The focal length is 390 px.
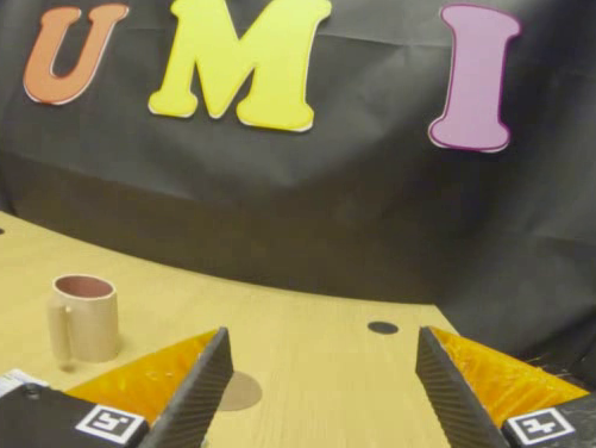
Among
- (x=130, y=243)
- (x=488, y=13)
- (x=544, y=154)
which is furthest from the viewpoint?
(x=130, y=243)

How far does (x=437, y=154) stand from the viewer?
629 mm

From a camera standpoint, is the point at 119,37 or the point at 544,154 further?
the point at 119,37

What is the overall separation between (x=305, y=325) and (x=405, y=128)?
427mm

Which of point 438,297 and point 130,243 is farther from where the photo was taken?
point 130,243

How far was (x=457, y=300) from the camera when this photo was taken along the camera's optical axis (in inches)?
27.74

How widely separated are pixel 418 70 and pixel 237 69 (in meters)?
0.355

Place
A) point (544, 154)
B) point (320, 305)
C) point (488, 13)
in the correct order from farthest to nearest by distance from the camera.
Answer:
point (320, 305) → point (544, 154) → point (488, 13)

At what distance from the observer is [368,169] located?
670mm

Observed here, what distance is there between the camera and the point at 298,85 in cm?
67.0

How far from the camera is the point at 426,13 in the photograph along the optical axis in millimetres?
583

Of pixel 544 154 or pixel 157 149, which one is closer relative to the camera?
pixel 544 154

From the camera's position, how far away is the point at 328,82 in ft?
2.161

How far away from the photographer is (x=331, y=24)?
2.083ft

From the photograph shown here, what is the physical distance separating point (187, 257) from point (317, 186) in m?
0.346

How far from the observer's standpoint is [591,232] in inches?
21.70

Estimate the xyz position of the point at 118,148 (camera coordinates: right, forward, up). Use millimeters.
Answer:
(-409, 774, 176)

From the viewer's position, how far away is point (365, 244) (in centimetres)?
73.2

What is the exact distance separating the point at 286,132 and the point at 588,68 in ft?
2.009

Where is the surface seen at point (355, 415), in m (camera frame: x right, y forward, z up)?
(0.058, 0.384, -0.254)

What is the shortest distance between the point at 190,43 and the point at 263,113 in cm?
25.6

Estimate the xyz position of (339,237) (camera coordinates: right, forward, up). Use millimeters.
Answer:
(80, 735, -31)

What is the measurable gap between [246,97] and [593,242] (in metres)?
0.746
